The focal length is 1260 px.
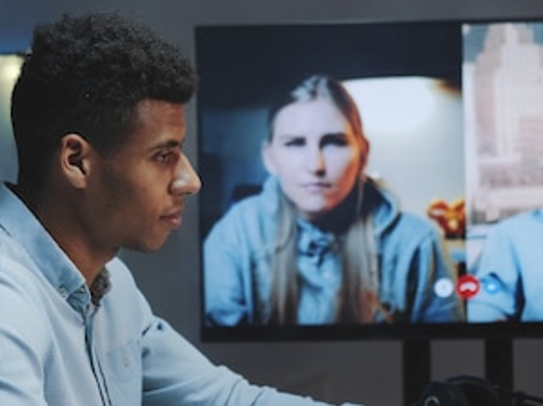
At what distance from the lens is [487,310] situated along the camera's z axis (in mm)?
2504

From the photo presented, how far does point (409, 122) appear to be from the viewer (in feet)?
8.24

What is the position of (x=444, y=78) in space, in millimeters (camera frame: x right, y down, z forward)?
(346, -249, 2516)

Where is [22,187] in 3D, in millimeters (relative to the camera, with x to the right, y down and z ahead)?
(-291, -18, 1479)

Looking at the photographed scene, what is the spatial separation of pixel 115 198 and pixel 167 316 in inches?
71.2

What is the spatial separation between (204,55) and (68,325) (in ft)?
3.95

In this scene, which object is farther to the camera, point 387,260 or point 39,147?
point 387,260

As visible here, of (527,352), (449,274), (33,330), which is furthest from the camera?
(527,352)

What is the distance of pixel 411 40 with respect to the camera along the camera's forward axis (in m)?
2.52

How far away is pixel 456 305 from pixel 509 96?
0.43m

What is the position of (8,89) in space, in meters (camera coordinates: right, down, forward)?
(-0.65, -0.28, 3.11)

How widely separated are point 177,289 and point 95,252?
1748mm

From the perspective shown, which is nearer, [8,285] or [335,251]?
[8,285]

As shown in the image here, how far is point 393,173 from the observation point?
8.24 feet

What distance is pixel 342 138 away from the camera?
252 cm

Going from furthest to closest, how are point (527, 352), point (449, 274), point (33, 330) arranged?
point (527, 352) → point (449, 274) → point (33, 330)

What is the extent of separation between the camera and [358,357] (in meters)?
3.22

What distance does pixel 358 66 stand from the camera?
253 cm

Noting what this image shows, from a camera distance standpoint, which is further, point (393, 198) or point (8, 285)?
point (393, 198)

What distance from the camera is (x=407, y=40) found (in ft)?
8.27

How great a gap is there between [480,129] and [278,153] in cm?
41

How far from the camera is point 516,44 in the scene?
2.51 metres

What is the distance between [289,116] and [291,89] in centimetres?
5
